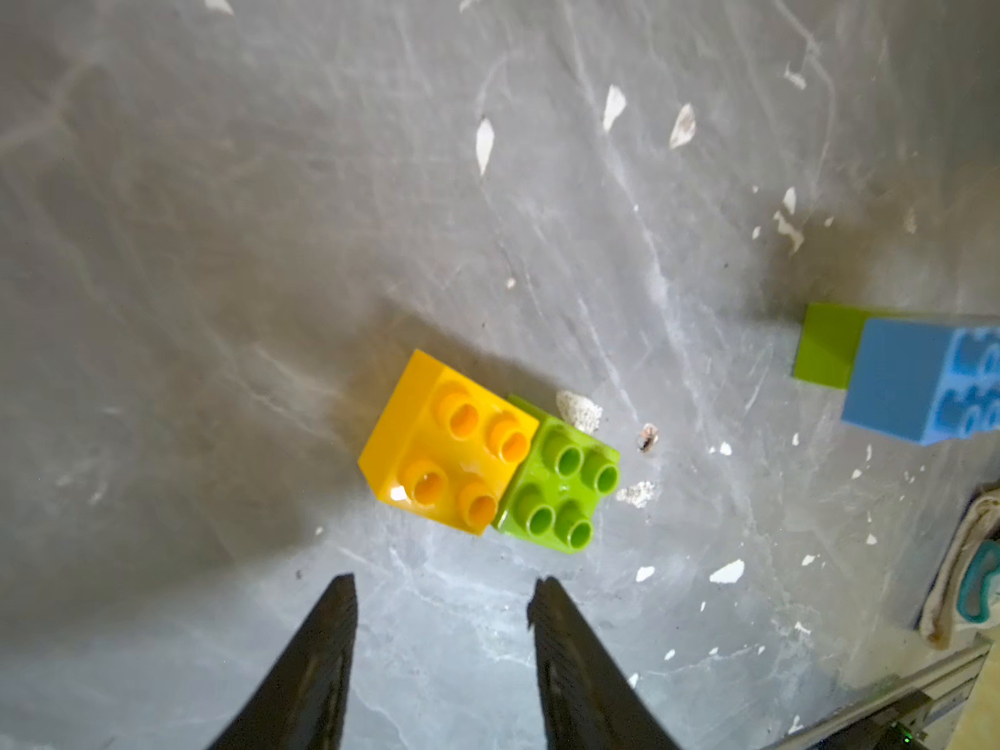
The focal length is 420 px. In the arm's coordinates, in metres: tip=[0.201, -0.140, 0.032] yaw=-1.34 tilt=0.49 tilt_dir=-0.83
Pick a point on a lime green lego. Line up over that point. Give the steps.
Lime green lego: at (566, 475)
Going straight down, the gripper lands at: (399, 533)
Error right in the picture ≈ 0.038 m
Error up in the picture ≈ 0.020 m
Picture right, in the arm's axes = (cos(yaw), sin(yaw)) = (cos(-1.34), sin(-1.34)) = (0.229, -0.973)
Picture up, in the arm's axes = (-sin(yaw), cos(yaw)) = (0.973, 0.229)
Move = error right × picture right + error up × picture up = 0.038 × (0.229, -0.973) + 0.020 × (0.973, 0.229) = (0.028, -0.032) m
Goal = tip + move = (0.201, -0.140) + (0.028, -0.032) = (0.229, -0.172) m
Length of the move = √(0.028² + (-0.032)²) = 0.043 m
Lined up before the move (within 0.02 m)? 0.043 ≥ 0.02, so no
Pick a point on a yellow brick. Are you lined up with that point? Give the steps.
Yellow brick: at (449, 441)
Going straight down, the gripper lands at: (399, 533)
Error right in the picture ≈ 0.007 m
Error up in the picture ≈ 0.032 m
Picture right, in the arm's axes = (cos(yaw), sin(yaw)) = (cos(-1.34), sin(-1.34)) = (0.229, -0.973)
Picture up, in the arm's axes = (-sin(yaw), cos(yaw)) = (0.973, 0.229)
Move = error right × picture right + error up × picture up = 0.007 × (0.229, -0.973) + 0.032 × (0.973, 0.229) = (0.033, 0.001) m
Goal = tip + move = (0.201, -0.140) + (0.033, 0.001) = (0.234, -0.139) m
Length of the move = √(0.033² + 0.001²) = 0.033 m
Lined up (within 0.02 m)? 0.033 ≥ 0.02, so no
